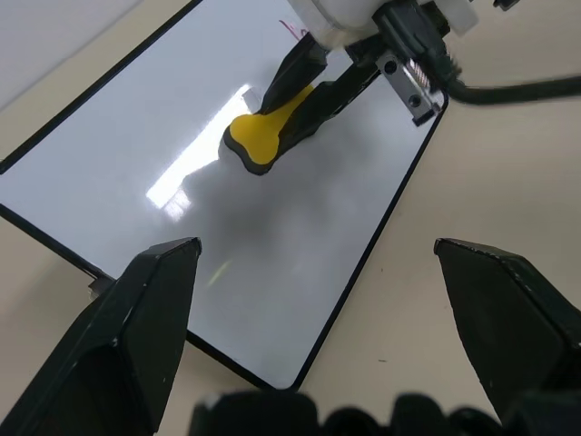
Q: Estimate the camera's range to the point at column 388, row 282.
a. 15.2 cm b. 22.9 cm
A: b.
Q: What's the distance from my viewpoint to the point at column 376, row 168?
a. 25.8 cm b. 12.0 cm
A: a.
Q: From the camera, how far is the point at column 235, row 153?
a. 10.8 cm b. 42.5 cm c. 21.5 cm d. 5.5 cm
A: c.
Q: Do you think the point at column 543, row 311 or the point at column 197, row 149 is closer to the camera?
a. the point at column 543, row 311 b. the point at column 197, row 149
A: a.
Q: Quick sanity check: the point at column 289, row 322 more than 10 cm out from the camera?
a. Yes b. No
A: a.
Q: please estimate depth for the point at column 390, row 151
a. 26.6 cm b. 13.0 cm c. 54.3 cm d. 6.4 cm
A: a.
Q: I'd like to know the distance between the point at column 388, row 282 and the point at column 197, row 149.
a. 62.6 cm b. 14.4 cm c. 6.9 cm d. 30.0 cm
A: b.
